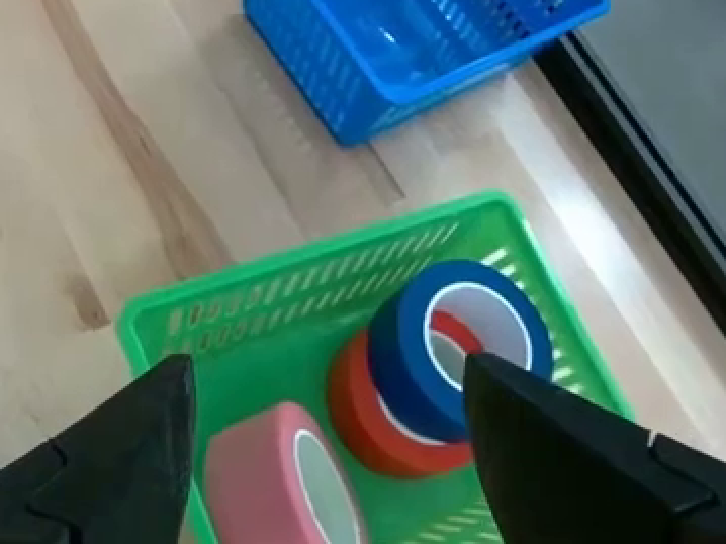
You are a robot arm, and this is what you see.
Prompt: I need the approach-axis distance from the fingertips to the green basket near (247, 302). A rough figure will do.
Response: 104 mm

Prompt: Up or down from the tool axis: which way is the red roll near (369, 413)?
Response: down

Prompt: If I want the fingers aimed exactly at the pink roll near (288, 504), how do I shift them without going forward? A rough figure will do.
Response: left by 9 mm, down by 63 mm

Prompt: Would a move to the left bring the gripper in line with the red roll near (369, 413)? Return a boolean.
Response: false

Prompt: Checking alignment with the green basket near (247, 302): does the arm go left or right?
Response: left

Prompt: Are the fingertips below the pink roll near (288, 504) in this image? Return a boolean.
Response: false

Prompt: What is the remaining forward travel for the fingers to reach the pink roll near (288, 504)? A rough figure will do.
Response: 48 mm

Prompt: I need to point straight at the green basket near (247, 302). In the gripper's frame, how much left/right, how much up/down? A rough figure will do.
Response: left by 22 mm, down by 28 mm

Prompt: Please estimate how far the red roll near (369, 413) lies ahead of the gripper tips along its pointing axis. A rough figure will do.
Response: 101 mm

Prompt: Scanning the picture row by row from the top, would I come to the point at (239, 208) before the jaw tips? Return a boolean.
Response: true

